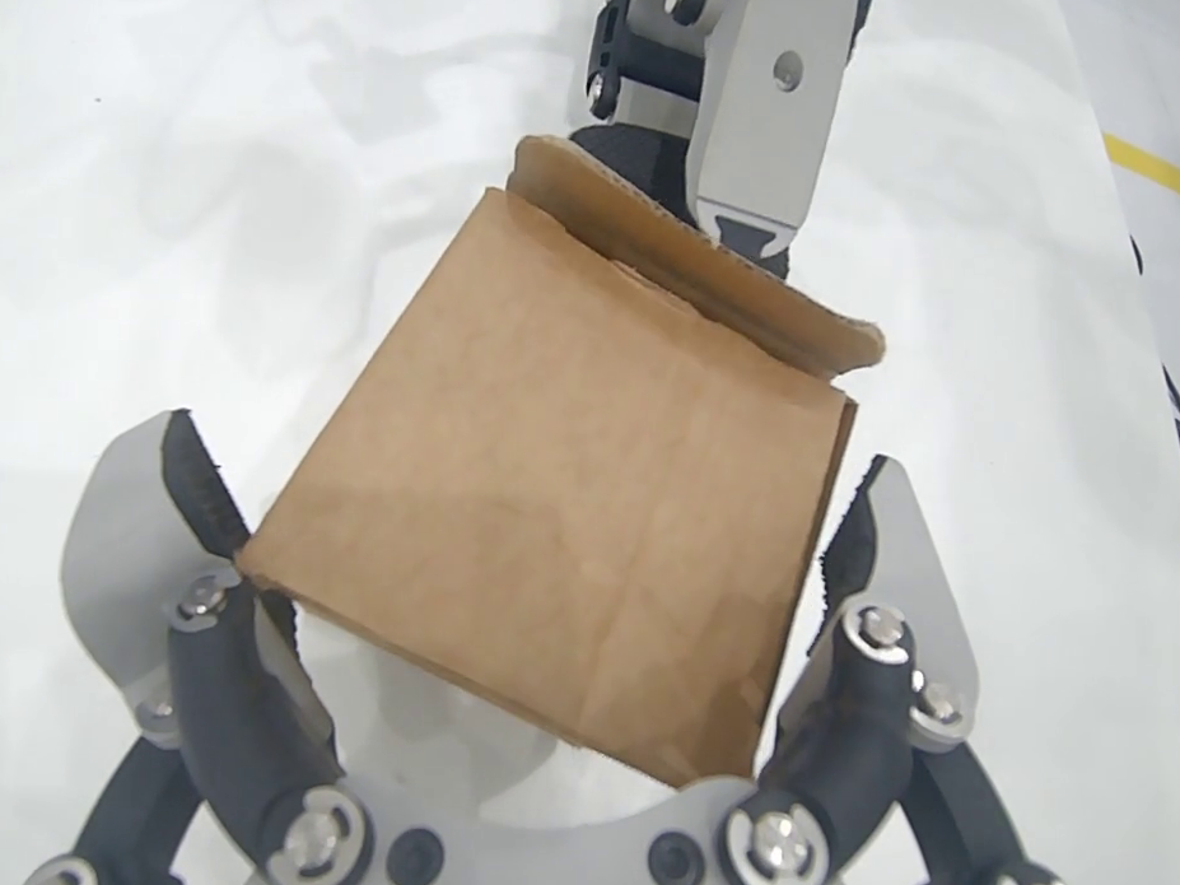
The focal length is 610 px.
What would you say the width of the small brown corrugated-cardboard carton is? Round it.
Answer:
8 cm
